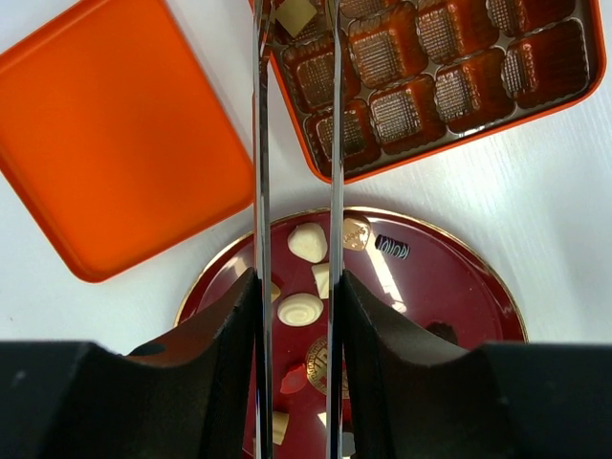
Prompt: If the hand keeps moving straight where it points, how far until the fingertips are level with the cream square at (295, 14) in millimetres?
Response: roughly 191 millimetres

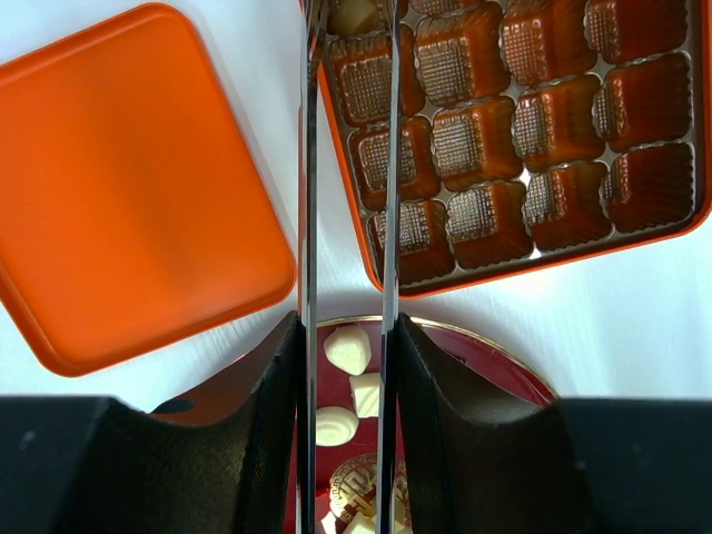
Prompt: If the hand keeps moving straight where it points, how far until the fingertips are level with the orange box at (668, 231) in millimetres?
Response: roughly 78 millimetres

